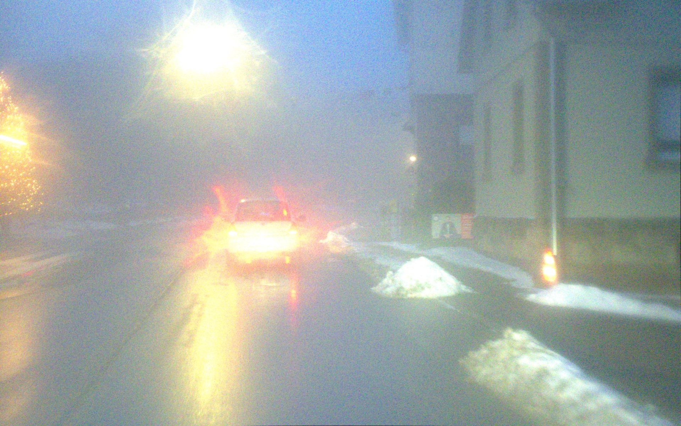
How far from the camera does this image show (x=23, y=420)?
8106 millimetres

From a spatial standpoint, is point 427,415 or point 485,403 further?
point 485,403

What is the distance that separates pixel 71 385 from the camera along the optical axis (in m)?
9.63

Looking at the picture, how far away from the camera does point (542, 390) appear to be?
8516 millimetres

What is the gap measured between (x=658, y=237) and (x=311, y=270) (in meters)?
7.91

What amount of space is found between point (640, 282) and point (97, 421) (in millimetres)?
12946

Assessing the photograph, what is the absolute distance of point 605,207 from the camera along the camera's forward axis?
19.4m

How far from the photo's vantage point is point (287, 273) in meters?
24.9

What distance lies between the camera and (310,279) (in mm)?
24983

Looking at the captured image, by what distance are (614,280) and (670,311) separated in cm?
242

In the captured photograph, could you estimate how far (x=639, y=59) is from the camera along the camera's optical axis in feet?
63.6

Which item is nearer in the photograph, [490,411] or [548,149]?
[490,411]

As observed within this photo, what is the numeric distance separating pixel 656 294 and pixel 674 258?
2.14 ft

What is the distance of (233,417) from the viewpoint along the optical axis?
826 cm

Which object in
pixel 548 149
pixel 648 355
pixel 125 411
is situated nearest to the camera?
pixel 125 411

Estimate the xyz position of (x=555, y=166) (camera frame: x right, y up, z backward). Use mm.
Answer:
(3469, 666, -19389)

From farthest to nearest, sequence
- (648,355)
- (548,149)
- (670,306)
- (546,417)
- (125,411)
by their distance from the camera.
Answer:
1. (548,149)
2. (670,306)
3. (648,355)
4. (125,411)
5. (546,417)

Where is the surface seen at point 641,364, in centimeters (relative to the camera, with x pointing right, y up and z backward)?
(269, -138, -1080)

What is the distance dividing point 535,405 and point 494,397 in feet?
2.10

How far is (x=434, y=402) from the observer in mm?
8764

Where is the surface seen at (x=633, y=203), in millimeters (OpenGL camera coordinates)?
(4714, 76, -19404)

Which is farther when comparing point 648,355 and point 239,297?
point 239,297

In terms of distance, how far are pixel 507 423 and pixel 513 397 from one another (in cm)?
73
